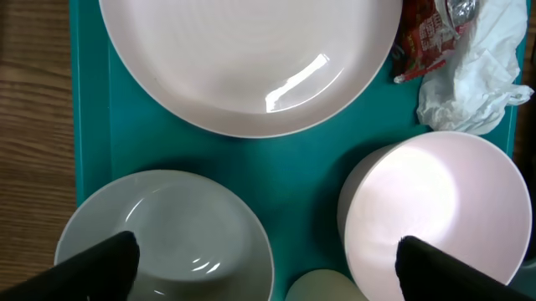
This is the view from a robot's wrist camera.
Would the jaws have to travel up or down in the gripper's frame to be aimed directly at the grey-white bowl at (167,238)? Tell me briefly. The gripper should go down.
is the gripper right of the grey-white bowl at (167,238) Yep
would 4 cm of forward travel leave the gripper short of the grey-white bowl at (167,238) Yep
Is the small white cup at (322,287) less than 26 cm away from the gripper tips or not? Yep
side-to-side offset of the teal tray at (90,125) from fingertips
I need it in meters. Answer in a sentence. The side offset from the fingertips to the teal tray at (90,125) works out to 0.114 m to the left.
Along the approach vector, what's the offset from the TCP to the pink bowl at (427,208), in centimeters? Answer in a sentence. Only counting the approach direction, the pink bowl at (427,208) is forward of the fingertip plane by 9.6 cm.
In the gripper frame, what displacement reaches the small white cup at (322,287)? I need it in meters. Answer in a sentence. Go 0.037 m to the right, 0.089 m down and 0.051 m forward.
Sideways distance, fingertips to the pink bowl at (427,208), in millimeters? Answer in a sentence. Lining my fingers up with the pink bowl at (427,208) takes a sideways move of 122 mm to the right.
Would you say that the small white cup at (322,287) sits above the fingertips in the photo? Nope.
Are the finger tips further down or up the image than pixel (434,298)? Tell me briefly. The finger tips are further up in the image.
